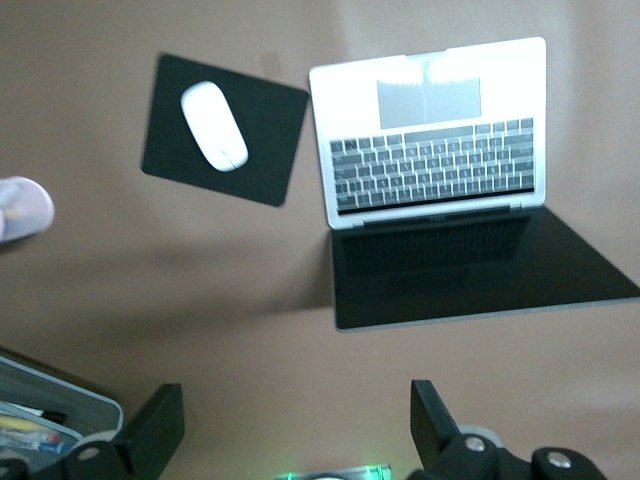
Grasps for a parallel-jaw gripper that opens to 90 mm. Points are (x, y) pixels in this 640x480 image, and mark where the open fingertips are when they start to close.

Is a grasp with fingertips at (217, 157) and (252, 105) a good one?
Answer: No

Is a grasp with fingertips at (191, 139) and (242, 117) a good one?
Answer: Yes

